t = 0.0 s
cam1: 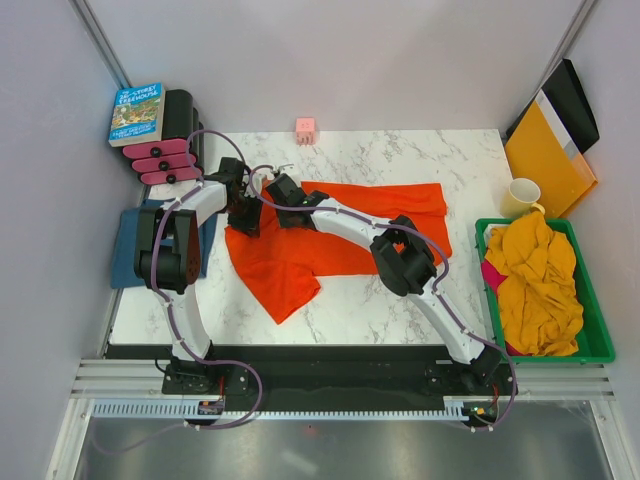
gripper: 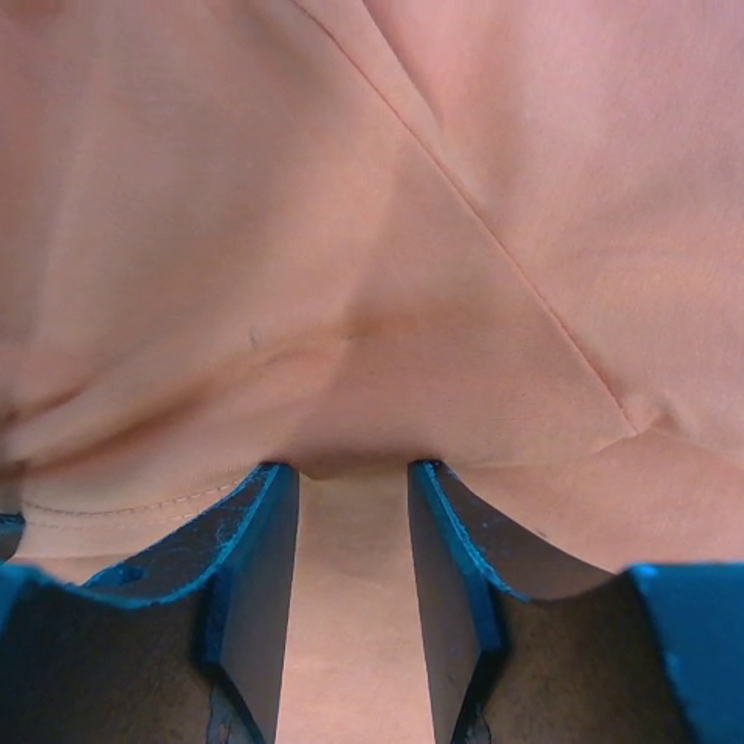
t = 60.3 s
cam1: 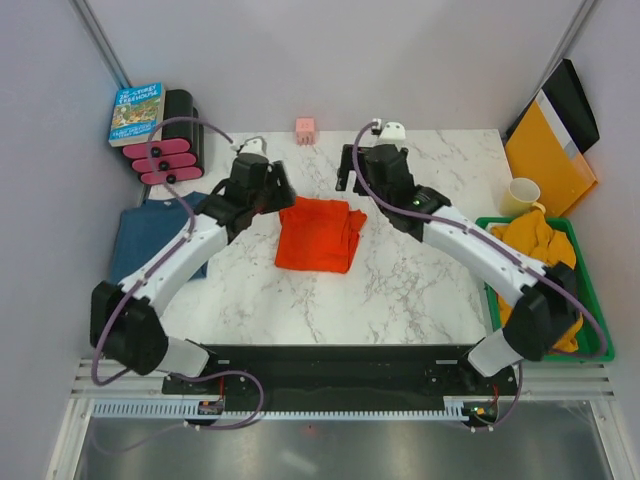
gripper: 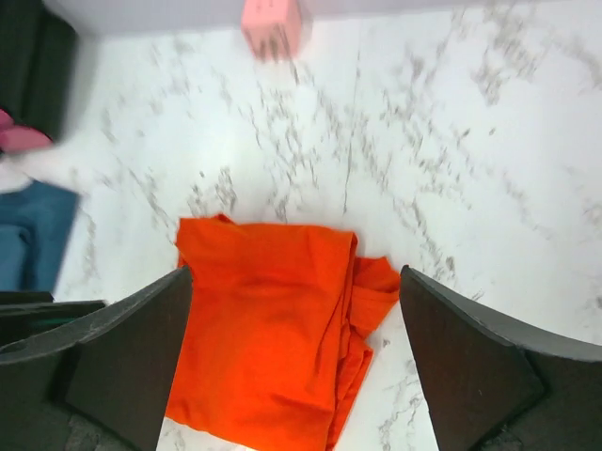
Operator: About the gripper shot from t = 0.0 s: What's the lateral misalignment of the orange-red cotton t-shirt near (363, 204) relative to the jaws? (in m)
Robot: Right 0.003 metres.
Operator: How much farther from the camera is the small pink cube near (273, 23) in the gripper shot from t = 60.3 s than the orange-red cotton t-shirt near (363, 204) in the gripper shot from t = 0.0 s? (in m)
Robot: 0.295 metres.
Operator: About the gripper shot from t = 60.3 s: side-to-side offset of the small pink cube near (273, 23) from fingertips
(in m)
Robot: Left 0.026 metres.
